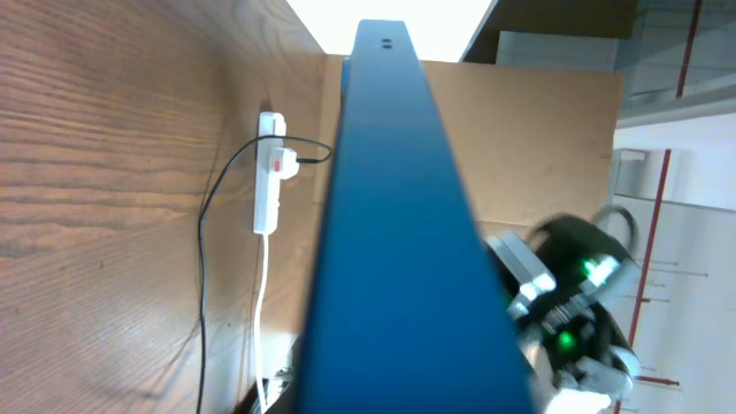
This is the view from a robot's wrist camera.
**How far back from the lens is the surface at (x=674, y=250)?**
about 106.0 inches

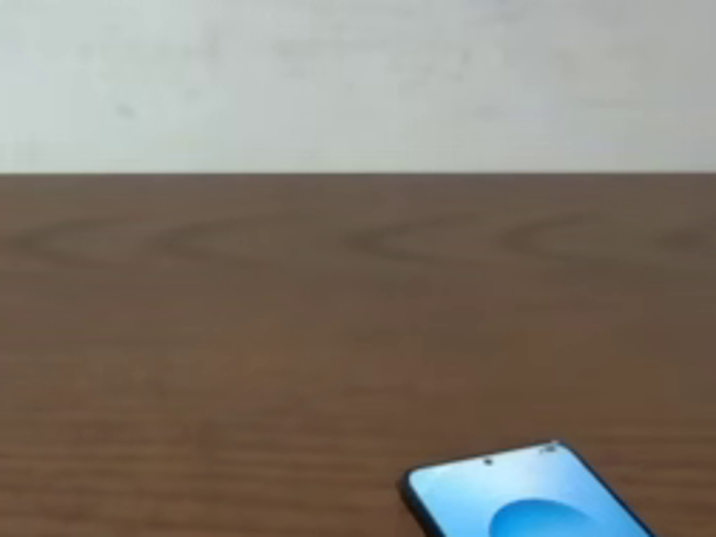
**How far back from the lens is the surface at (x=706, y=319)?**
about 20.3 inches

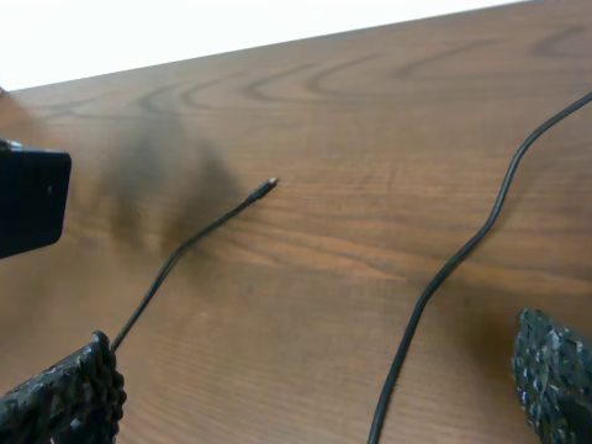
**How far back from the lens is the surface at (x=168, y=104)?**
about 22.8 inches

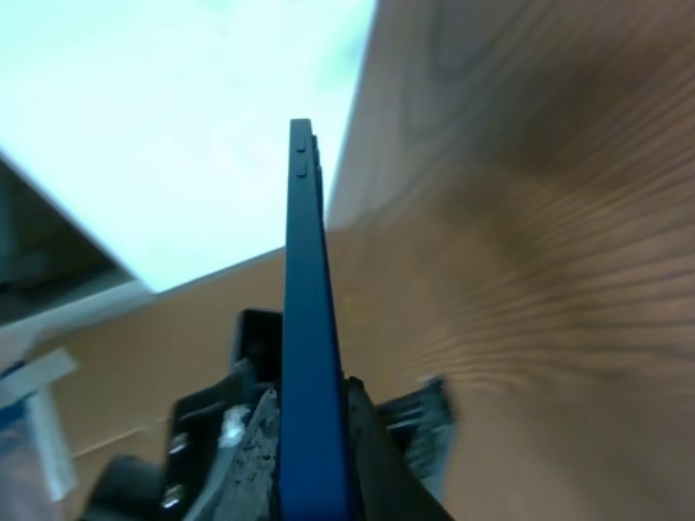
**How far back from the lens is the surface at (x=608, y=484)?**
about 14.1 inches

